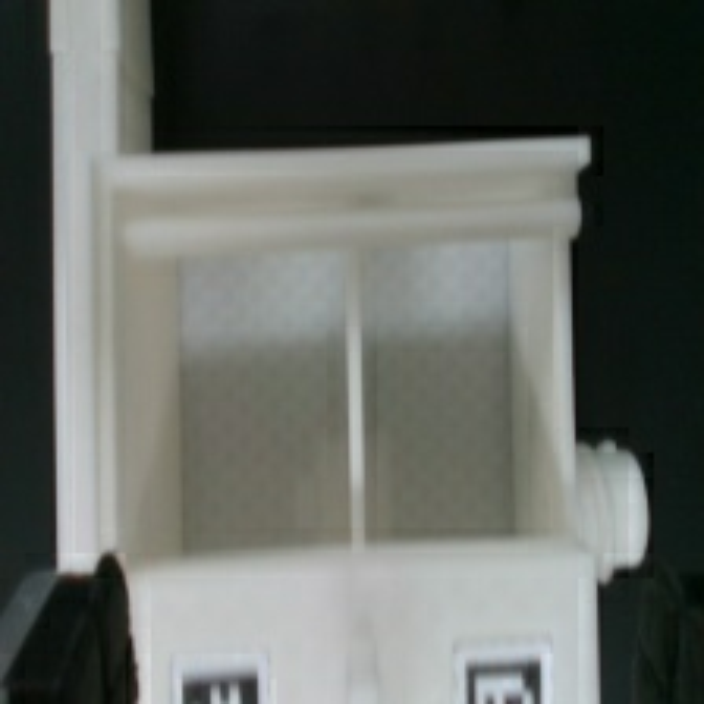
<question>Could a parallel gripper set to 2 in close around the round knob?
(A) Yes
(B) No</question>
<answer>A</answer>
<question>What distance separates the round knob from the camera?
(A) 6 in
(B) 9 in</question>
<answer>A</answer>
